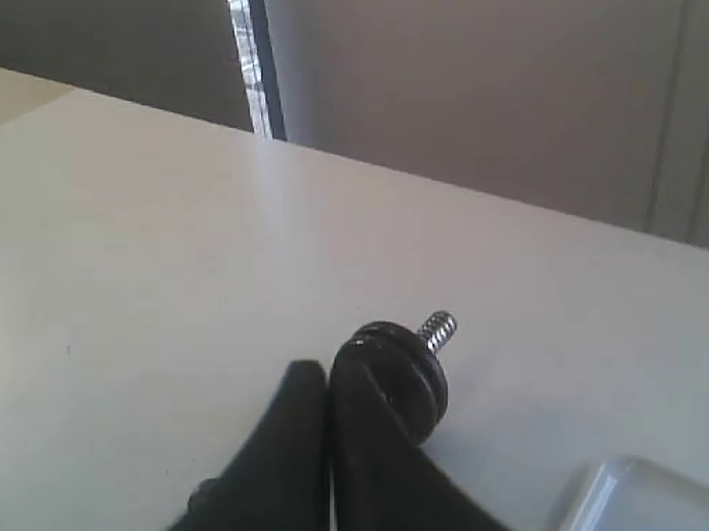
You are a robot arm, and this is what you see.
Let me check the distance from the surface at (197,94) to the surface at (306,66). 39.8 cm.
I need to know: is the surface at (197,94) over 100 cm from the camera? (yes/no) Yes.
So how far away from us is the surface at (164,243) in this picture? 81.8 cm.
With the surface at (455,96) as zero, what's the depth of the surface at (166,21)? 39.3 cm.
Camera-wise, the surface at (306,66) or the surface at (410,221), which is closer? The surface at (410,221).
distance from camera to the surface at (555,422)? 58.4 cm.
